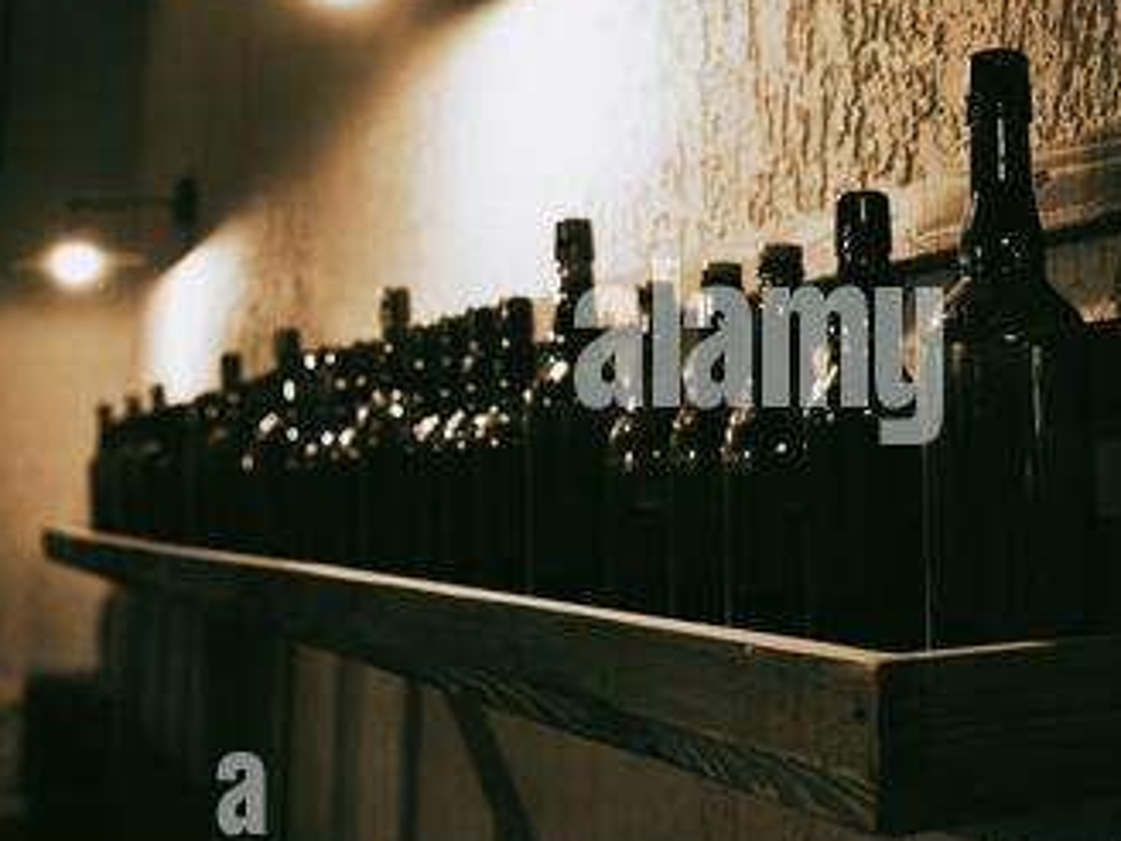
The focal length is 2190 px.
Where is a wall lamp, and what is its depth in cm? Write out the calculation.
Location: (97, 244)
Endpoints: (39, 268), (196, 189)
Span in pixels = √((196 - 39)² + (268 - 189)²) = 176 px
Actual span ≈ 31.2 cm
Distance = focal length · actual span / span in pixels = 2190 · 31.2 / 176 = 388.2 cm
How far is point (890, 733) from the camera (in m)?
1.21
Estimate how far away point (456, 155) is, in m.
2.53
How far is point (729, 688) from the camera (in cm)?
130.9
